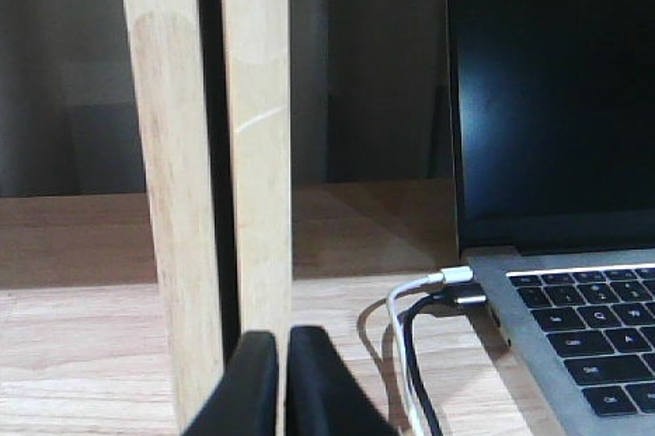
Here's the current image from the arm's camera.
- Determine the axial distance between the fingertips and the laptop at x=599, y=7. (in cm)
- 32.4 cm
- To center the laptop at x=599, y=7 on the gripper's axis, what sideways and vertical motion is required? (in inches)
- 7.6 in right and 1.1 in up
